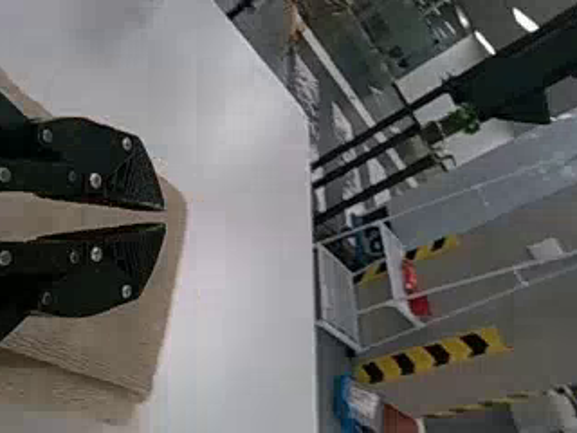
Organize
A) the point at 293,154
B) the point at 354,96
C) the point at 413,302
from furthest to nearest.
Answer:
the point at 354,96 > the point at 413,302 > the point at 293,154

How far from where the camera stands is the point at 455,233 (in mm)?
2362

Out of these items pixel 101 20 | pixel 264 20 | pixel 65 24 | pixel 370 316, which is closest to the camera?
pixel 65 24

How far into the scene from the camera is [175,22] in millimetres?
570

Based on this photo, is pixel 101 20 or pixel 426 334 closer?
pixel 101 20

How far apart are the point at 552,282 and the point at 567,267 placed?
14.9 cm

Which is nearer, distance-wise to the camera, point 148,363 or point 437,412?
point 148,363

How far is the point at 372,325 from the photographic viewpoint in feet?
7.618

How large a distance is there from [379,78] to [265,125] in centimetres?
736.6

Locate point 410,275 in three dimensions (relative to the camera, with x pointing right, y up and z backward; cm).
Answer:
(66.4, -32.0, -212.2)

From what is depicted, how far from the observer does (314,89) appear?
4.337 m

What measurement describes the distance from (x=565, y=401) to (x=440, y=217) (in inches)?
282.98

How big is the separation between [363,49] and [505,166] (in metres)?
5.260

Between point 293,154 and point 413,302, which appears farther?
point 413,302

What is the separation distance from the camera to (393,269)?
6.760 feet

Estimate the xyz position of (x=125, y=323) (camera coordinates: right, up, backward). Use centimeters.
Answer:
(-11.3, -7.4, -27.2)

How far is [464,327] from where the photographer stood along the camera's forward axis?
6.567 ft

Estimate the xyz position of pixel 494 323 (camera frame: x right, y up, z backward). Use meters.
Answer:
(1.027, -0.534, -1.917)

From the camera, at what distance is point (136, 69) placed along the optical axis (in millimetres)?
445

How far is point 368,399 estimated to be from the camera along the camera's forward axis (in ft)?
6.434

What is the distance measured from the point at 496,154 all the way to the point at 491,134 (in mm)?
5667

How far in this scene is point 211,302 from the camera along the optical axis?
0.382 metres

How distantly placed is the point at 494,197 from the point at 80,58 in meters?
2.410
